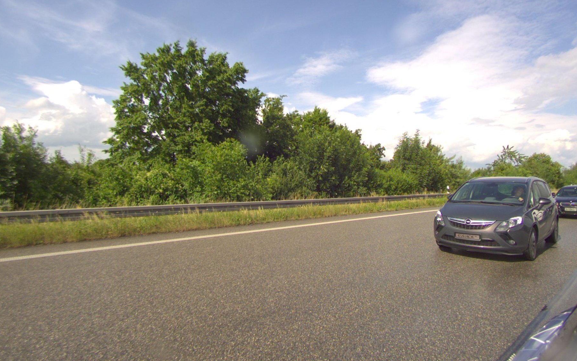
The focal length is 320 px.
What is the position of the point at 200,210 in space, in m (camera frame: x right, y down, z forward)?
(-3.03, 1.00, 10.86)

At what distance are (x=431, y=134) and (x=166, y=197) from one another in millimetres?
33237

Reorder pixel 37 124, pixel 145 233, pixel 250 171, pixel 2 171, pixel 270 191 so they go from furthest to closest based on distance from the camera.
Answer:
pixel 250 171 > pixel 270 191 > pixel 37 124 > pixel 2 171 > pixel 145 233

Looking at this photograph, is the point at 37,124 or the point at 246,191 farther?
the point at 246,191

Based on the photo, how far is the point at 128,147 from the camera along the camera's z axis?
2034 centimetres

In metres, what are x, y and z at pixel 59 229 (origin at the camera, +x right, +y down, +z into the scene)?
(-5.72, 1.18, 7.89)

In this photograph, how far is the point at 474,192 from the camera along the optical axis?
334 inches

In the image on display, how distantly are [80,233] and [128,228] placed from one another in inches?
45.3

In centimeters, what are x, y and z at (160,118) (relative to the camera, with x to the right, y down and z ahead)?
(-772, -357, 1908)

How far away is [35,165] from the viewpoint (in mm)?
10269

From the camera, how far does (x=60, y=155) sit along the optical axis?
13.0 metres

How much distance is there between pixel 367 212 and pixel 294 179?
462 centimetres

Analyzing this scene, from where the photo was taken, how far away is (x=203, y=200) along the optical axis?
12.1 metres

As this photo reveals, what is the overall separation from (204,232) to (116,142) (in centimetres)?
1350

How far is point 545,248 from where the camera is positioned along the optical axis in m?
7.23

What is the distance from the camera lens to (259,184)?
53.6 feet

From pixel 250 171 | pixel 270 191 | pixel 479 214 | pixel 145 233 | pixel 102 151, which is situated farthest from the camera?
pixel 102 151

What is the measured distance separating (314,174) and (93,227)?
1282cm

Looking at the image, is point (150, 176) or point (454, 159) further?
point (454, 159)

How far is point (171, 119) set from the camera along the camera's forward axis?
19.1 m

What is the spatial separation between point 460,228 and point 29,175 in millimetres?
12386

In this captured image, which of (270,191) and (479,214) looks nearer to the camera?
(479,214)

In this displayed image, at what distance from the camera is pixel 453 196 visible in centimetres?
765
